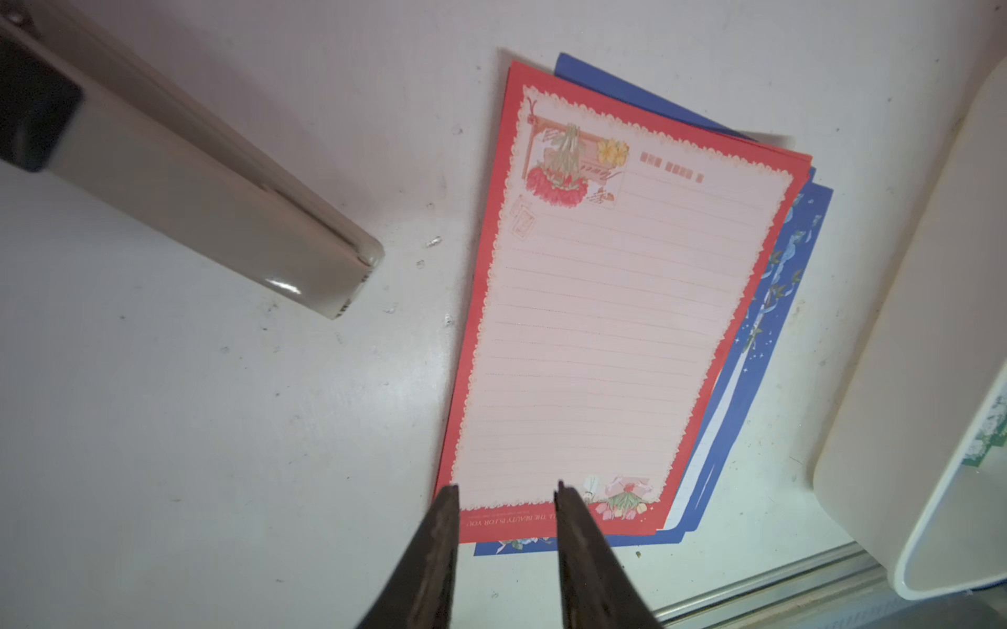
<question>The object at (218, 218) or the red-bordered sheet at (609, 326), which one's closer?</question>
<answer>object at (218, 218)</answer>
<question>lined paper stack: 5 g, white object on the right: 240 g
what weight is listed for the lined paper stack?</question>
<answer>The lined paper stack is listed at 5 g.</answer>
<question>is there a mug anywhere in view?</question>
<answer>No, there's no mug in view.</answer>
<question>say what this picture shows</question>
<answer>A wrist-camera view of decorative lined paper stacked on a pale surface, with a white object to the right, a greyish object at upper left and dark gripper tips at the bottom.</answer>
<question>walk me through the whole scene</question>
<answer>A sheet of lined stationery with a floral design lies on top of some blue paper on a pale, slightly marked surface. A grey or beige object with a black part comes in from the upper left, and a white, open-looking object with rounded edges is at the right. Two dark gripper fingertips poke in from the bottom.</answer>
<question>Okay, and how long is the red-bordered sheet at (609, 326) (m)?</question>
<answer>0.251</answer>
